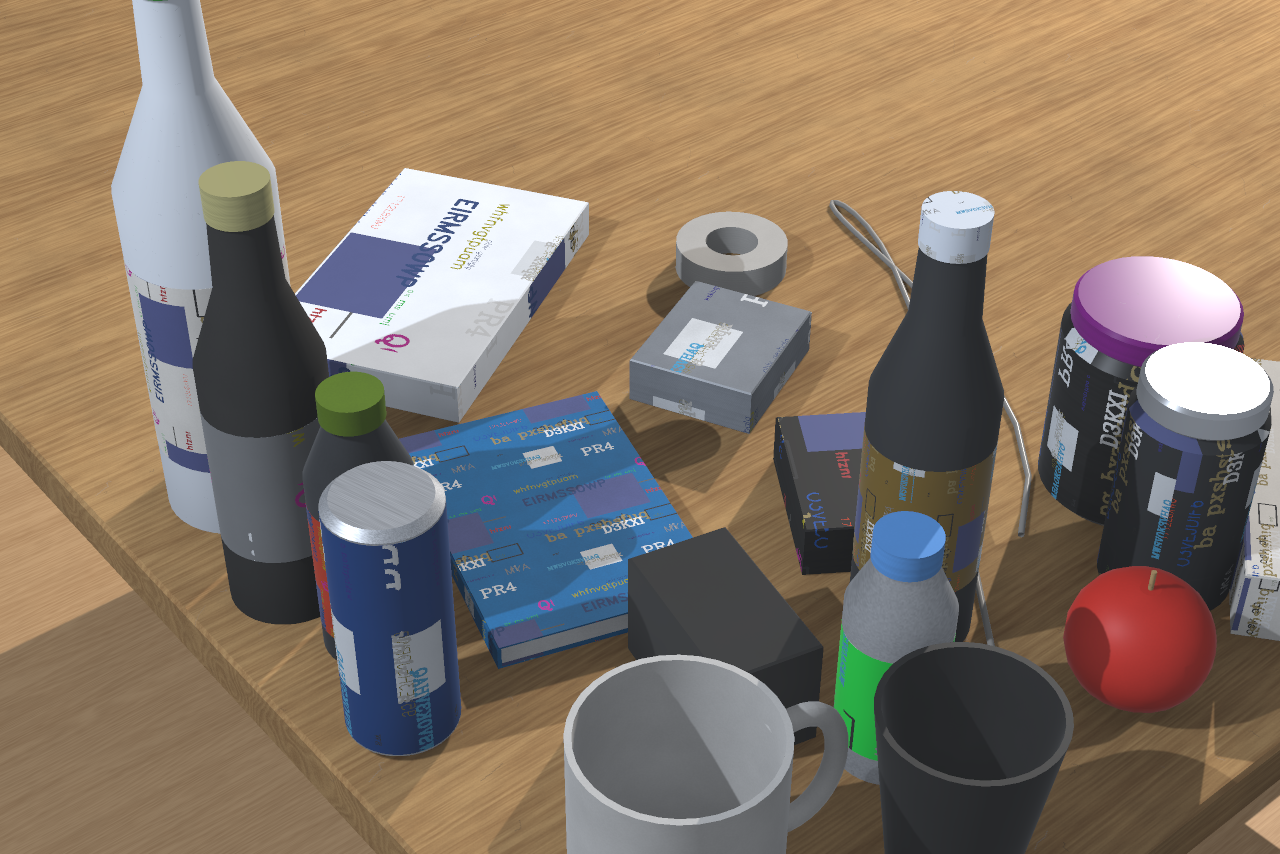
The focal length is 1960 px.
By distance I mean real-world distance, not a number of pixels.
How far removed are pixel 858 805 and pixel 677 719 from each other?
0.11 m

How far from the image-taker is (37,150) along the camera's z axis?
1.31 metres

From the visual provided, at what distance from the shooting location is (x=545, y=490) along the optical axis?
1.01 meters

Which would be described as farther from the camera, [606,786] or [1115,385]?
[1115,385]

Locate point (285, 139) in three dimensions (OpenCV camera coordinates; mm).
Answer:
(-239, -194, 1319)

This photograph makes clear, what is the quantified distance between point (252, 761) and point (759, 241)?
852 millimetres

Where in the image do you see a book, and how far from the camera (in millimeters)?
(545,522), 987 millimeters

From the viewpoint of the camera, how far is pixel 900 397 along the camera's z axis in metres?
0.85

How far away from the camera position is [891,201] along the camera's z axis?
1259mm

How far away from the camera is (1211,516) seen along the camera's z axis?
906 millimetres

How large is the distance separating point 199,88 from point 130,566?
0.26m

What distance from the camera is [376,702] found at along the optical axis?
2.803 ft

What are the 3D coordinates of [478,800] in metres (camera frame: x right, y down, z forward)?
(-0.071, 0.164, 0.859)

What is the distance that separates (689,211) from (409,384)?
10.45 inches

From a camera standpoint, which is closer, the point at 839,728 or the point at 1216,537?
the point at 839,728

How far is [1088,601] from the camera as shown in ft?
2.90

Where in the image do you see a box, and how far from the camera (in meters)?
[440, 285], 1.136 meters

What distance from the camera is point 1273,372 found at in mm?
1048
